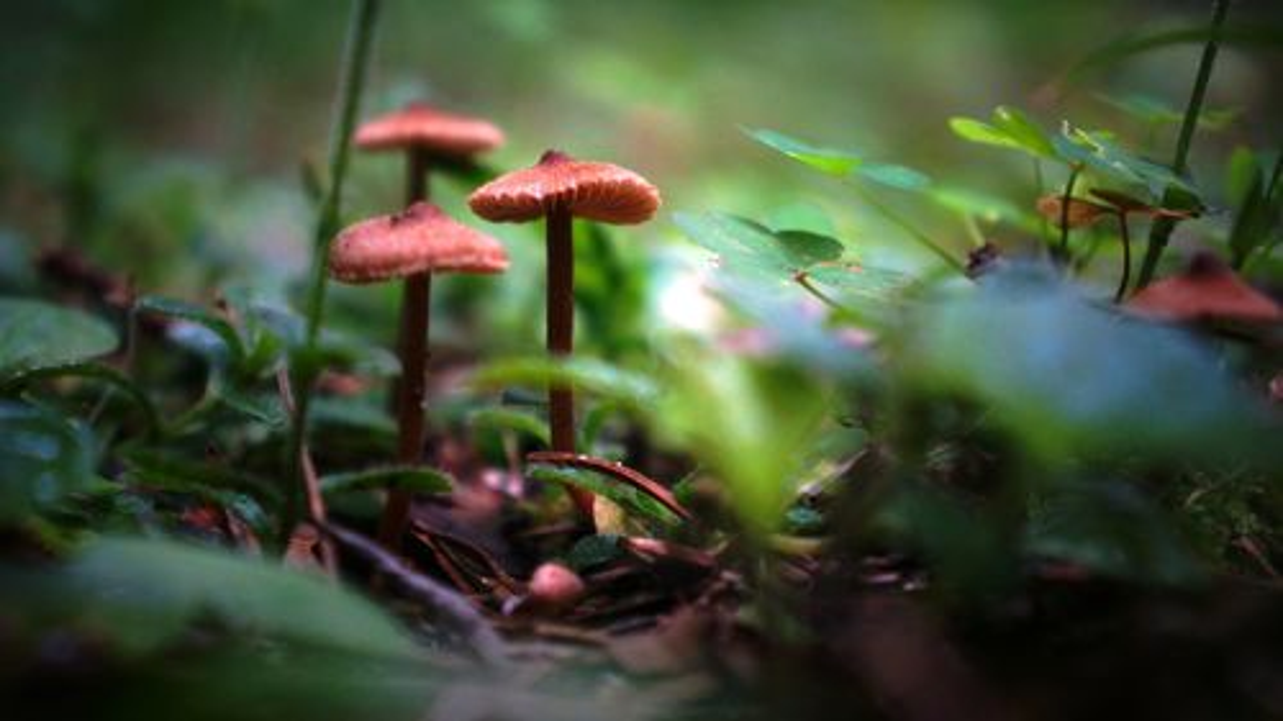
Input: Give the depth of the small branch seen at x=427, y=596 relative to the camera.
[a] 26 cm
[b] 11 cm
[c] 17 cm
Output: [c]
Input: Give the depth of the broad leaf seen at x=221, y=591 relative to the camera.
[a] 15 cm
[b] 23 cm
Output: [a]
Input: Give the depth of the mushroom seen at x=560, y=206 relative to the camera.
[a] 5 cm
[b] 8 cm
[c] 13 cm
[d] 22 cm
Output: [d]
